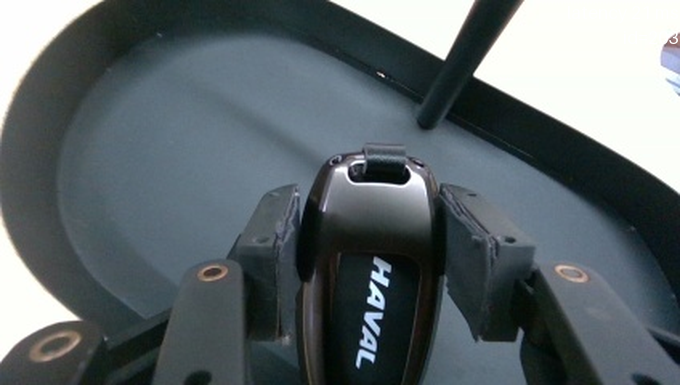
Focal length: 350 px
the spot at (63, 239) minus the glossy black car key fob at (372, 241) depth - 2.5 inches
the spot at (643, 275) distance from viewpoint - 5.9 inches
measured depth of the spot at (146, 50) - 6.8 inches
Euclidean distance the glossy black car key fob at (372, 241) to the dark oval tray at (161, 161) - 4.8 inches
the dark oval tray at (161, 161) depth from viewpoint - 6.4 inches
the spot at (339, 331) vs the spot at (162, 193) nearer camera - the spot at (339, 331)
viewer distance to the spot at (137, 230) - 6.0 inches
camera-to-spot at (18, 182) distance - 5.4 inches
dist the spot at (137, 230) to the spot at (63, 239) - 1.1 inches
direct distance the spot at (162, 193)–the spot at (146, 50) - 3.0 inches
